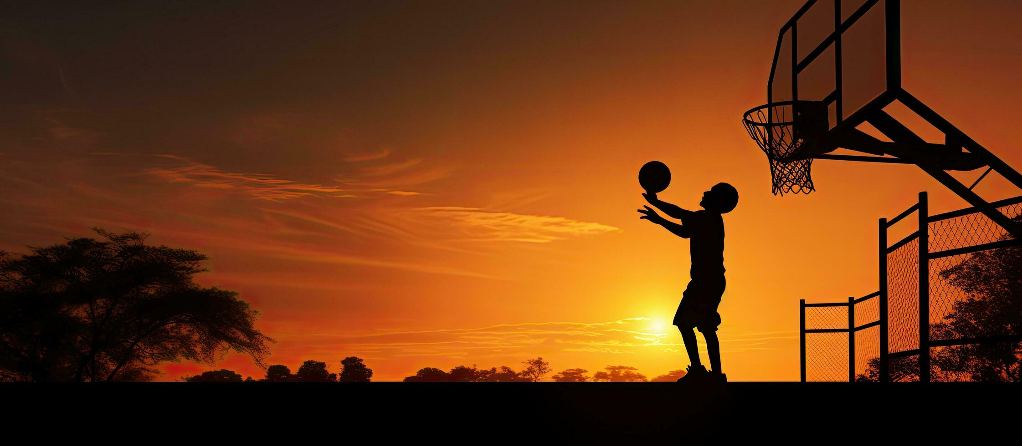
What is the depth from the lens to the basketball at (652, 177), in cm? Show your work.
Opposite edges: (637, 177), (671, 177)
Physical size across the line of sight ~ 30.9 cm
Size in the image = 671 - 637 = 34 px
Focal length ~ 820 px
Depth = focal length * physical size / size in the image = 820 * 30.9 / 34 = 745.2 cm
